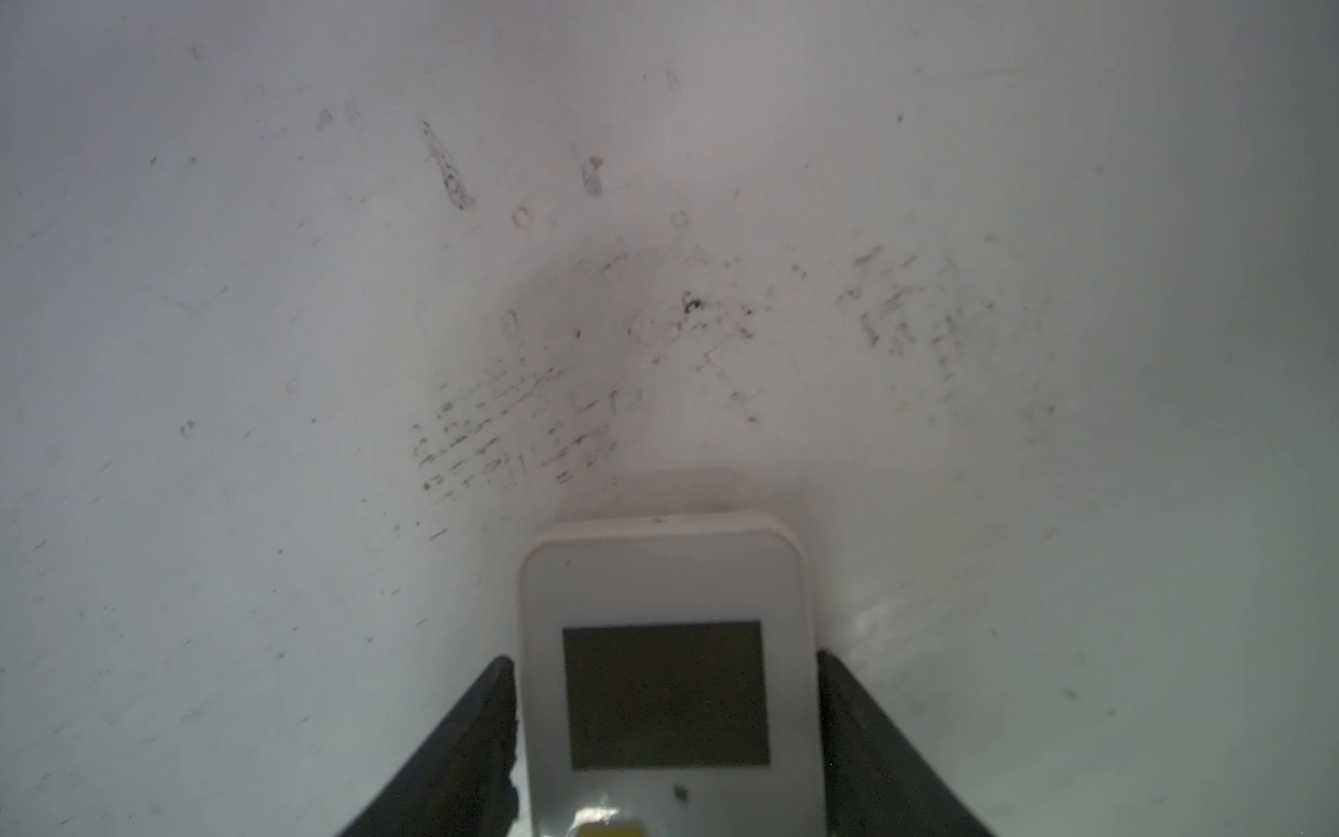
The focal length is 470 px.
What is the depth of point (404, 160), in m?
0.103
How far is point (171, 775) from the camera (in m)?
0.108
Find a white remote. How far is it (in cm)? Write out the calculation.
Location: (664, 572)
Edges: (518, 689), (818, 671)
Size in pixels = √((818 − 518)² + (689 − 671)²) = 301 px
Real size ≈ 5.5 cm
Depth = focal length × real size ÷ size in pixels = 470 × 5.5 ÷ 301 = 8.6 cm
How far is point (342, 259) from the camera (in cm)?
10.4
